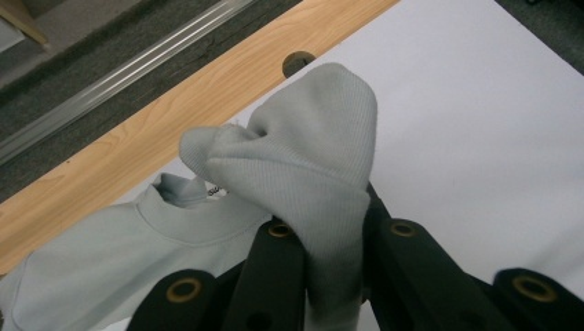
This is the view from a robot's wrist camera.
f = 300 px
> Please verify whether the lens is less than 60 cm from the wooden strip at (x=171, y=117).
Yes.
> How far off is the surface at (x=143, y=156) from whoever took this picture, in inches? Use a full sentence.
From where the picture was taken, the surface at (x=143, y=156) is about 15.0 in away.
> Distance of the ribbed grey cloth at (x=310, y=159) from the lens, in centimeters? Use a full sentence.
The camera sees the ribbed grey cloth at (x=310, y=159) at a depth of 8.6 cm.
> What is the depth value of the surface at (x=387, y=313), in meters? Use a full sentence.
The distance between the lens and the surface at (x=387, y=313) is 0.068 m.
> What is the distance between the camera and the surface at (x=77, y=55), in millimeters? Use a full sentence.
The surface at (x=77, y=55) has a depth from the camera of 1153 mm.
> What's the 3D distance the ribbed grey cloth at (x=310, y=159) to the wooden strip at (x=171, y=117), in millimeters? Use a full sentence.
Measured point to point, the ribbed grey cloth at (x=310, y=159) and the wooden strip at (x=171, y=117) are 355 mm apart.
